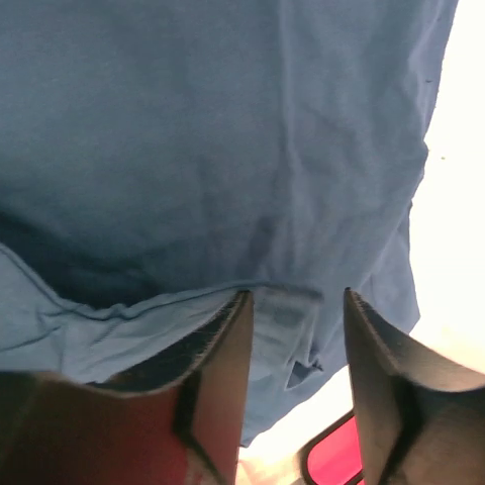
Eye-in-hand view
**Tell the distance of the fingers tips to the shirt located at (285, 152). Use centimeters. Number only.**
7.5

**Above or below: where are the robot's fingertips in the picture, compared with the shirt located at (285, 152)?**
below

